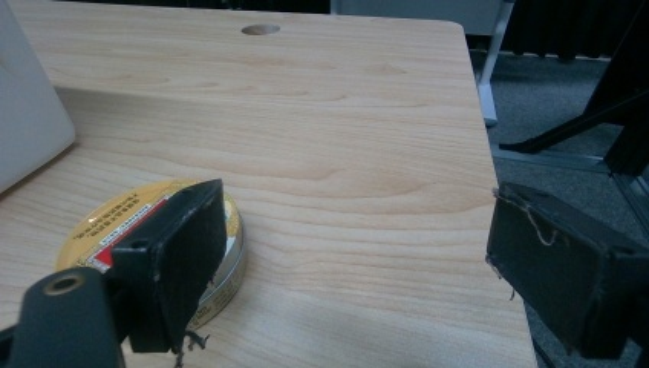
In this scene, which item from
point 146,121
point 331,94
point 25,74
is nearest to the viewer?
point 25,74

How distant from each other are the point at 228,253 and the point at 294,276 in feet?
0.107

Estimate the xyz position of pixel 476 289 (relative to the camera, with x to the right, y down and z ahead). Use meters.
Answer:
(0.065, 0.044, 0.141)

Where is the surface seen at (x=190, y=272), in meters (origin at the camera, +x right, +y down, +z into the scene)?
(-0.031, 0.020, 0.077)

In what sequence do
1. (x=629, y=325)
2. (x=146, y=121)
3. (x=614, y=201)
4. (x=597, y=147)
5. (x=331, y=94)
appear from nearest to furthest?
(x=629, y=325) → (x=146, y=121) → (x=331, y=94) → (x=614, y=201) → (x=597, y=147)

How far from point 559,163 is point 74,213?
140.3 cm

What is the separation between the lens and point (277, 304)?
5.34 inches

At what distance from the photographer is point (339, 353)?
121 mm

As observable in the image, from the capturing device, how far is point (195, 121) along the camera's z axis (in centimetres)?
24.7

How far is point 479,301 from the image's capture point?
13.6 centimetres

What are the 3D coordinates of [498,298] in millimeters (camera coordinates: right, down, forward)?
(73, 47, 137)

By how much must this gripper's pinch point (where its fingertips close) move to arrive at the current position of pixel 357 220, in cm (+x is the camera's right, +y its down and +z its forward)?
(0.9, 1.0, 5.8)

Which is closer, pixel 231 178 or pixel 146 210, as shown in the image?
pixel 146 210

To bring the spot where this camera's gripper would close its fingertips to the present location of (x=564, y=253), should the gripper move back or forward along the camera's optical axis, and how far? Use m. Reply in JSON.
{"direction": "back", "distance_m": 0.043}

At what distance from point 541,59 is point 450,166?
85.23 inches

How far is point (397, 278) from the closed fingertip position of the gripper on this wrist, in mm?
51

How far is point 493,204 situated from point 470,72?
18.2cm

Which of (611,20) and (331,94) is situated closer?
(331,94)

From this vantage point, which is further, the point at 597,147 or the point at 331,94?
the point at 597,147

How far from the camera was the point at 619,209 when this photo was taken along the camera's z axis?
101.1 centimetres

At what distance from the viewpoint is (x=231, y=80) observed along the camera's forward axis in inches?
11.95

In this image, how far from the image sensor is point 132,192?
0.154 m

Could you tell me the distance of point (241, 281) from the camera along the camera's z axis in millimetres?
141

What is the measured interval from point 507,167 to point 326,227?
119.5 cm

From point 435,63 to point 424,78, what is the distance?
42mm

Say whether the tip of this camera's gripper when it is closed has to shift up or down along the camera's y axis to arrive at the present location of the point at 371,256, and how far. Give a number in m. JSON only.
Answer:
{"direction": "down", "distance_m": 0.025}

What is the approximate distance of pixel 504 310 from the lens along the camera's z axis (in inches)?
5.24
